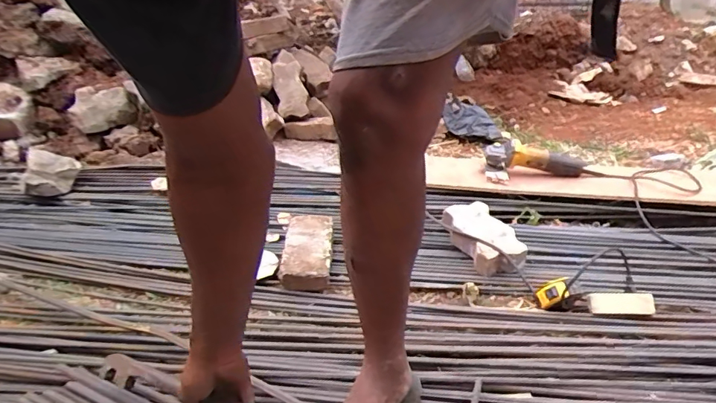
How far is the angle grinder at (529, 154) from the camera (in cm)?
139.3
